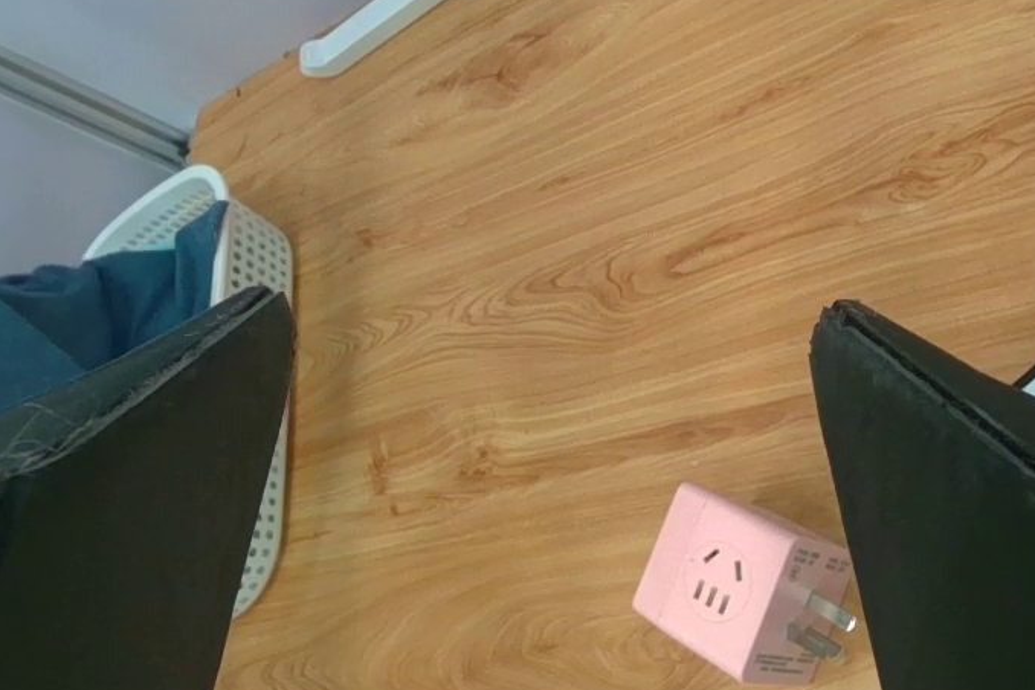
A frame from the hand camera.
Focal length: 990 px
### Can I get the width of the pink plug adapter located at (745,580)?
It's about 8 cm across.

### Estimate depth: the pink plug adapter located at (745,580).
38 cm.

